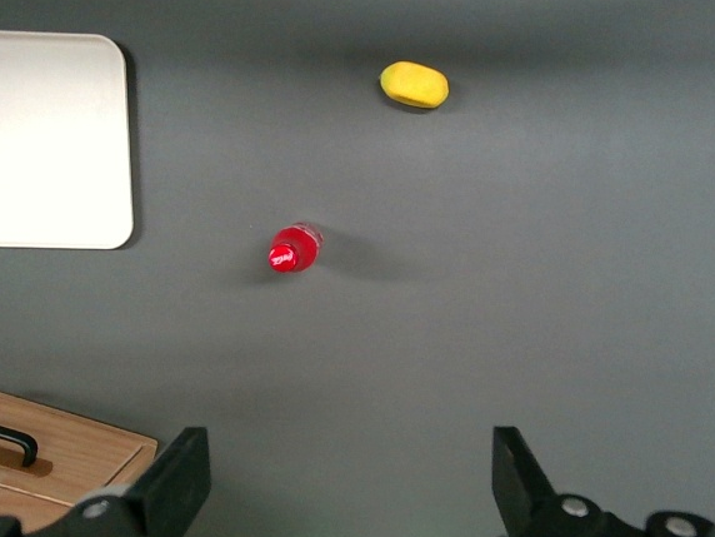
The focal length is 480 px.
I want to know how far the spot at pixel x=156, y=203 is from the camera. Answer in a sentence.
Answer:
The spot at pixel x=156, y=203 lies at roughly 64.3 centimetres from the camera.
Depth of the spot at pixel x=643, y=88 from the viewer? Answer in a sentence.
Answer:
Relative to the camera, the spot at pixel x=643, y=88 sits at a depth of 61.8 centimetres.
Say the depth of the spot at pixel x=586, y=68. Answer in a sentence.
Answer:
The distance from the camera to the spot at pixel x=586, y=68 comes out to 61.5 centimetres.
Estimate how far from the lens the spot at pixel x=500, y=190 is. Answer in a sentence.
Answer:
The range from the camera to the spot at pixel x=500, y=190 is 63.8 centimetres.
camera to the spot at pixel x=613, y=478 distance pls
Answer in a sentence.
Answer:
Along the camera's viewing axis, the spot at pixel x=613, y=478 is 69.9 centimetres out.
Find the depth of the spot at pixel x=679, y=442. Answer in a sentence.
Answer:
The spot at pixel x=679, y=442 has a depth from the camera of 69.1 centimetres.
